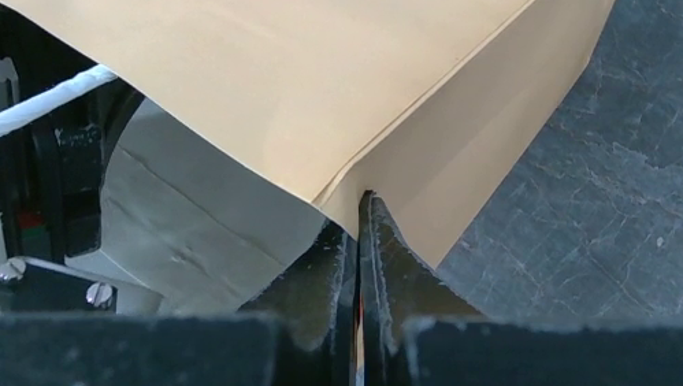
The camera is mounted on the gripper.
**Work out which of the spot at [263, 152] and the spot at [118, 18] is closer to the camera.**
the spot at [263, 152]

**distance from camera to the spot at [394, 162]? Answer in inches. Spell it out.**
five inches

**Give me the depth of the spot at [163, 48]. Answer in inches. Spell it out.**
six inches

